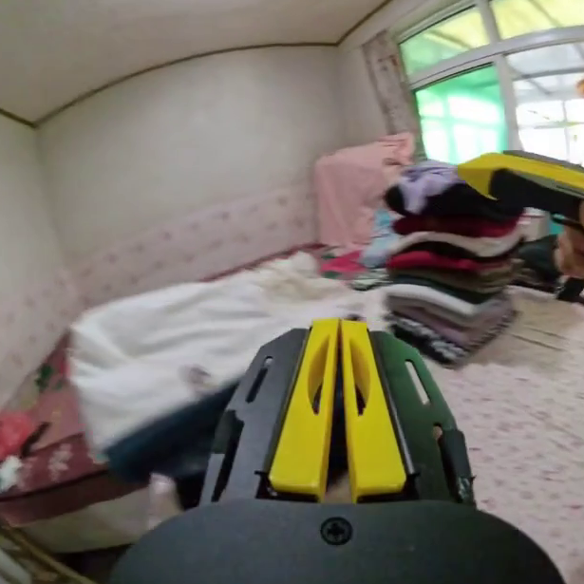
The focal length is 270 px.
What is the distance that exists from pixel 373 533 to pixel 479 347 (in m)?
0.920

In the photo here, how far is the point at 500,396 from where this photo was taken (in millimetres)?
543

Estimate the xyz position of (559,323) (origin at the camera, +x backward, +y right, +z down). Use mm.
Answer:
(-690, 1032, 90)

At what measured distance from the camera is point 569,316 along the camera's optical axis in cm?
69.4

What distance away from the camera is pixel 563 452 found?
315mm

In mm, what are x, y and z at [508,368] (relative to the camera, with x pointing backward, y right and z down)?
(-616, 659, 224)

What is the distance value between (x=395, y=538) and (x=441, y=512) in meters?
0.012

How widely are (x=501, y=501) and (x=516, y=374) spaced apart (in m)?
0.420

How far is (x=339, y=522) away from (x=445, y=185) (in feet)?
2.411

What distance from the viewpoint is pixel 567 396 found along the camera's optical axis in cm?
43.3

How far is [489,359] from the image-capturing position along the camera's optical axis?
0.684 meters

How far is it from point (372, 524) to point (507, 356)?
36.80 inches

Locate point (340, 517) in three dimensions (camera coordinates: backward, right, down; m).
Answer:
(-0.043, 0.008, 0.047)

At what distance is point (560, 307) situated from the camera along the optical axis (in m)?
0.763

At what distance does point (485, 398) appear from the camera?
1.842 feet

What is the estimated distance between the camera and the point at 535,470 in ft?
1.063

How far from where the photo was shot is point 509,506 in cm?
29.0
